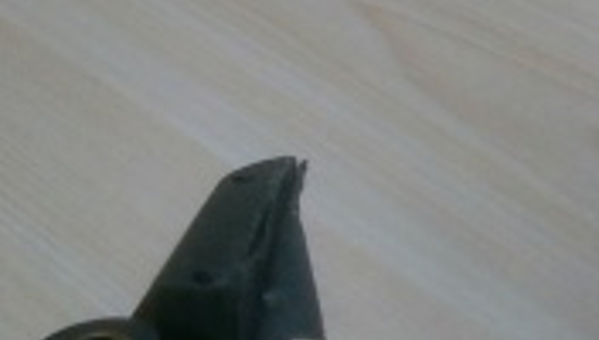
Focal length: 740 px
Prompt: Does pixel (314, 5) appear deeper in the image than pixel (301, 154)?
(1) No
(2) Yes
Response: 2

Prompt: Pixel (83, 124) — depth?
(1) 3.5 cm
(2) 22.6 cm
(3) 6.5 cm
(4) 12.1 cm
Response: 2

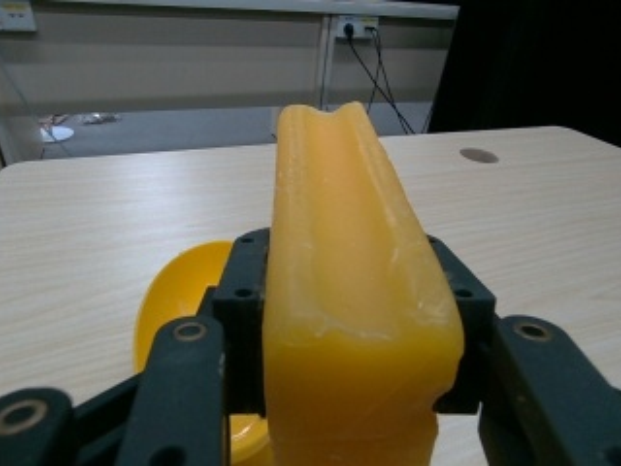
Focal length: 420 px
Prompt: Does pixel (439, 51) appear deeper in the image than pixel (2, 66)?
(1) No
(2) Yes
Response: 2

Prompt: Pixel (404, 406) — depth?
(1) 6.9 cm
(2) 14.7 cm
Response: 1

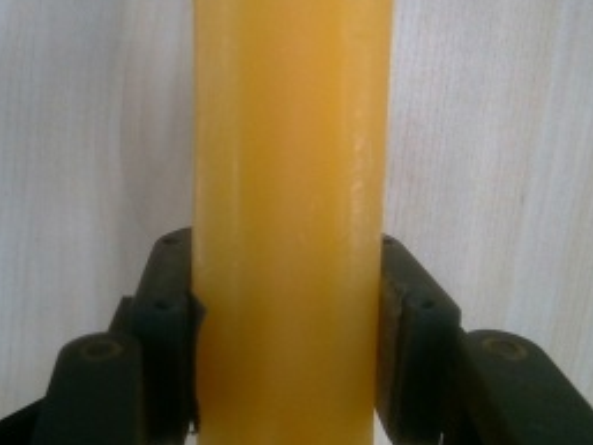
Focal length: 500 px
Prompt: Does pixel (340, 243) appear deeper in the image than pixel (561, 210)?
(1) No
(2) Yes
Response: 1

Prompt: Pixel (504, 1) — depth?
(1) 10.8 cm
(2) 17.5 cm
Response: 2

